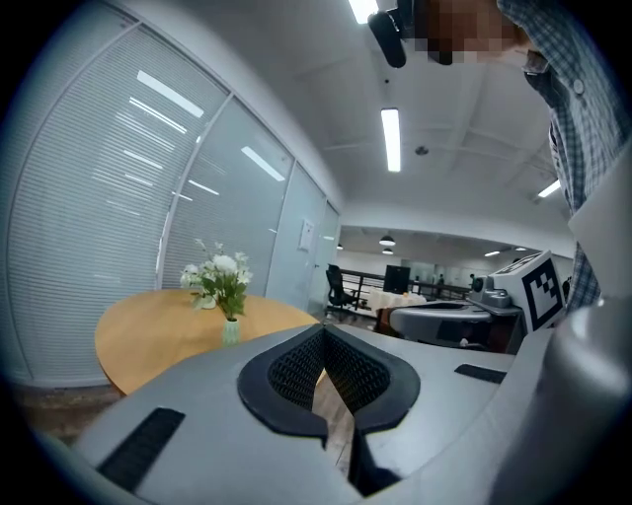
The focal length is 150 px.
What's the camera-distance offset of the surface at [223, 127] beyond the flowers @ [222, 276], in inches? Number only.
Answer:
21.6
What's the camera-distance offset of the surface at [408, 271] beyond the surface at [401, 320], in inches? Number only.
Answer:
85.6
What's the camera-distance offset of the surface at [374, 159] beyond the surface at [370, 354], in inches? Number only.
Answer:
109.1
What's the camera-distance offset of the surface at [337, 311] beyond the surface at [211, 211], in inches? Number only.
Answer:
92.8
